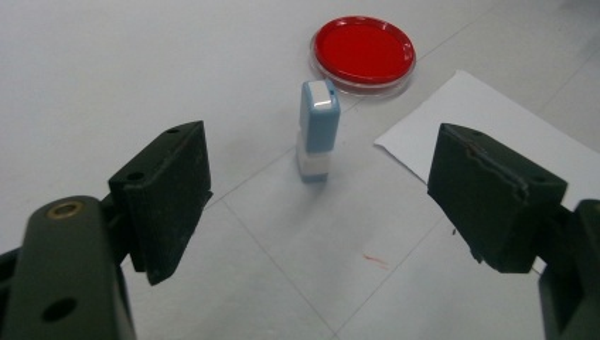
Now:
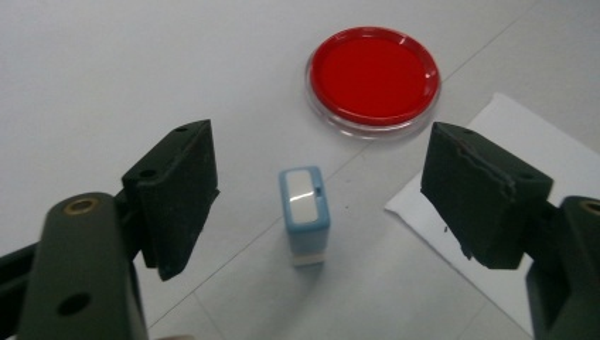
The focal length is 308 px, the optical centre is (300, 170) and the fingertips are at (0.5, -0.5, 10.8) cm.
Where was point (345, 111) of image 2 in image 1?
[343, 72]
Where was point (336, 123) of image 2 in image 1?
[335, 84]
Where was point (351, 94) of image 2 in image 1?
[347, 62]
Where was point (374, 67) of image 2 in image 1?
[364, 44]
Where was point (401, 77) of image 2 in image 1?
[385, 52]
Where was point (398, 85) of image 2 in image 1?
[383, 57]
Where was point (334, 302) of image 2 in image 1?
[335, 206]
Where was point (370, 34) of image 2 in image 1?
[360, 21]
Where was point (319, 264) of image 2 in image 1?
[323, 178]
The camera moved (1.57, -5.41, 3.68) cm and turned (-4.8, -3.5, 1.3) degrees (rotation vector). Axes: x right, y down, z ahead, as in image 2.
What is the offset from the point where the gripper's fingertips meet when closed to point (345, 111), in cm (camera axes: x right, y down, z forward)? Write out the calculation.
In image 1: (343, 72)
Lens distortion: small
With the camera's turn undone = (343, 72) rotated by (4.8, 3.5, -1.3) degrees = (361, 40)
Disparity in y = 40 - 111 = -71 px
Pixels from centre = 40 - 170 = -130 px
Depth = (focal length * move down - pixels from centre * move ahead) / disparity = (308 * (-5.41) - (-130) * 3.68) / (-71) = (-1666.28 - (-478.4)) / (-71) = -1187.88 / (-71) = 16.7 cm
Right of the camera = (x - centre x) * depth / focal length = (345 - 300) * 16.7 / 308 = 2.4 cm
Down from the camera = (y - centre y) * depth / focal length = (111 - 170) * 16.7 / 308 = -3.2 cm
Offset = (right, down, depth) - fingertips = (2.4, -3.2, 16.7) - (0.5, -0.5, 10.8) = (1.9, -2.7, 5.9) cm
Between the fingers? no
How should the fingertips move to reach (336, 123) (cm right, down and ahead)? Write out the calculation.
In image 1: (335, 84)
Lens distortion: small
With the camera's turn undone = (335, 84) rotated by (4.8, 3.5, -1.3) degrees = (353, 54)
Disparity in y = 54 - 123 = -69 px
Pixels from centre = 54 - 170 = -116 px
Depth = (focal length * move down - pixels from centre * move ahead) / disparity = (308 * (-5.41) - (-116) * 3.68) / (-69) = (-1666.28 - (-426.88)) / (-69) = -1239.4 / (-69) = 18.0 cm
Right of the camera = (x - centre x) * depth / focal length = (336 - 300) * 18.0 / 308 = 2.1 cm
Down from the camera = (y - centre y) * depth / focal length = (123 - 170) * 18.0 / 308 = -2.7 cm
Offset = (right, down, depth) - fingertips = (2.1, -2.7, 18.0) - (0.5, -0.5, 10.8) = (1.6, -2.2, 7.2) cm
Between the fingers? no
